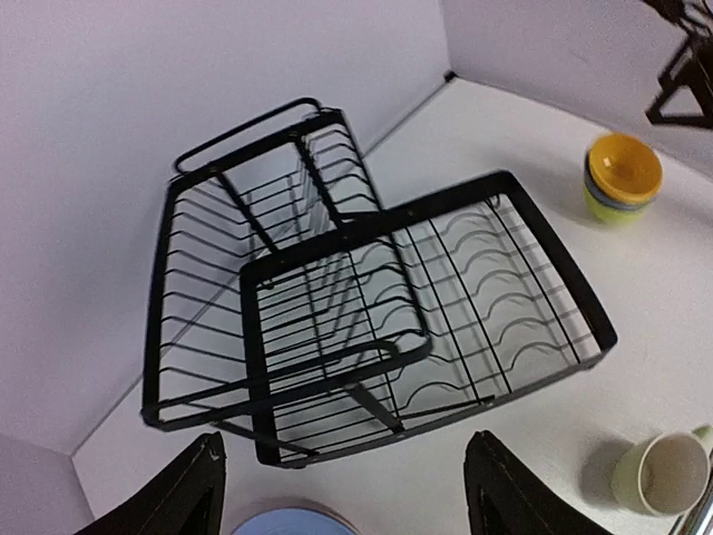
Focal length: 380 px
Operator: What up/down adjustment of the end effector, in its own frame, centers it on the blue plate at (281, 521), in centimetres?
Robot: Go 32.7 centimetres down.
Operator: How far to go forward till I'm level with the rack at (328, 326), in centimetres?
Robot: It's 35.4 centimetres.
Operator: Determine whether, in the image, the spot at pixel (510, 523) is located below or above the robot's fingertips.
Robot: In the image, the spot at pixel (510, 523) is below the robot's fingertips.
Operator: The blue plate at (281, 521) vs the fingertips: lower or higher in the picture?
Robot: In the picture, the blue plate at (281, 521) appears lower than the fingertips.
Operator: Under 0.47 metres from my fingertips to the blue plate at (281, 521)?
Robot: Yep.
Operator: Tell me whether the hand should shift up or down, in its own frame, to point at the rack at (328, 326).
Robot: Move the gripper down.
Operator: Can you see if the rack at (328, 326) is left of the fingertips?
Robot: Yep.
